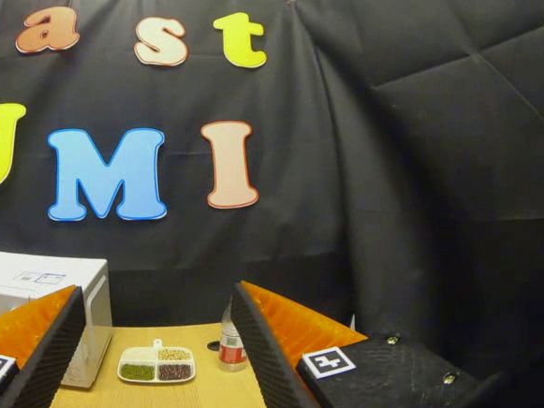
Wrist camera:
For this image, determine the depth of the spot at 13,92.
a) 60.7 cm
b) 28.6 cm

a

Which sits closer to the camera, the white divided food dish at 156,365 or the spot at 95,236, in this frame?
a) the white divided food dish at 156,365
b) the spot at 95,236

a

need distance the spot at 13,92 to the white divided food dish at 156,365
a) 199.8 cm
b) 403.5 cm
c) 98.9 cm

c

Does the spot at 151,362 fall at a range of less than 36 cm from the camera?
a) No
b) Yes

a

Please tell me the depth of the spot at 52,271 as seen from the camera.
a) 260.1 cm
b) 45.3 cm
c) 145.2 cm
d) 81.1 cm

b

Find the distance between the spot at 256,122 and the spot at 151,362.
a) 46.6 cm
b) 82.6 cm

b

